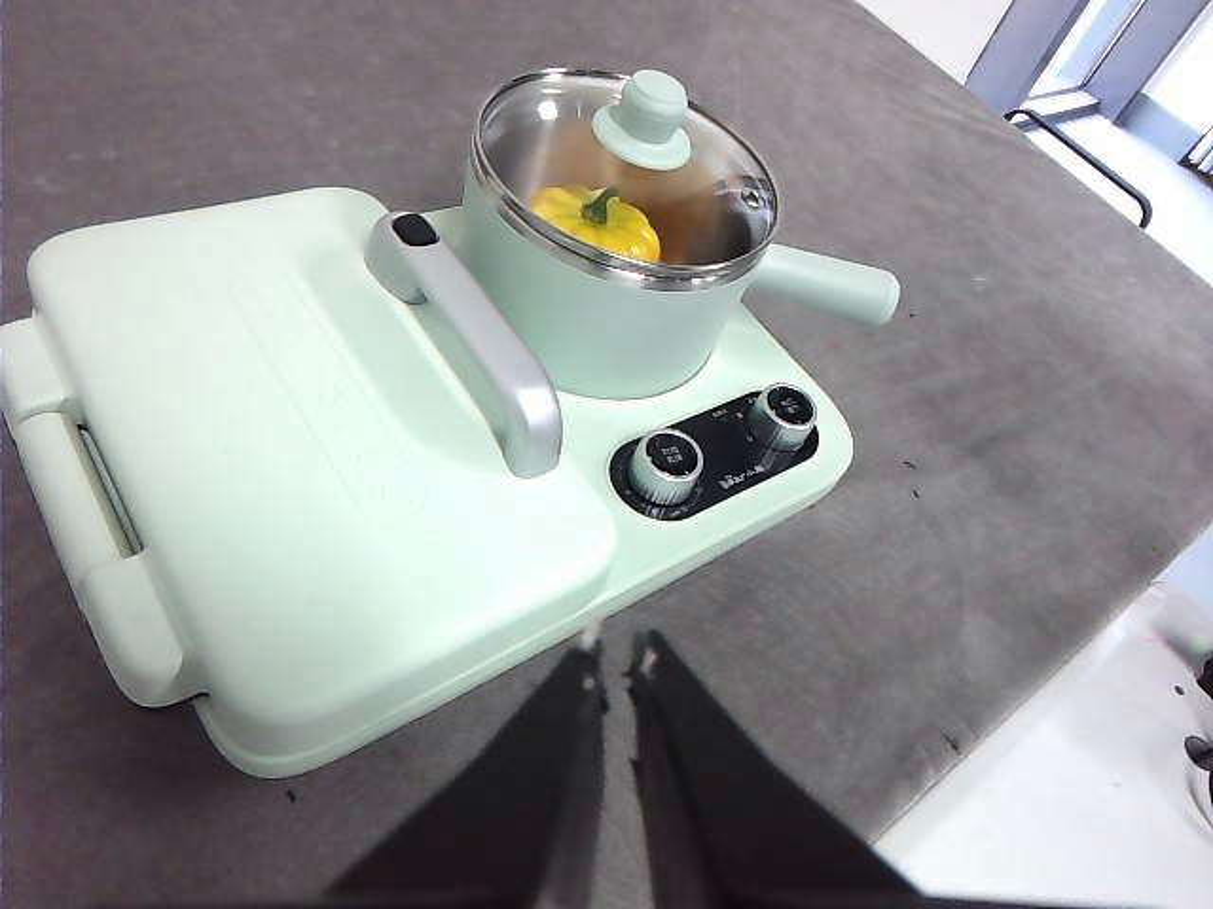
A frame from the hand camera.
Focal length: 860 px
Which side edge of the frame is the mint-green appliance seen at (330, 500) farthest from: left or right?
right
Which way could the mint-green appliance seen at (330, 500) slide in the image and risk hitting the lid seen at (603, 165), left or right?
right
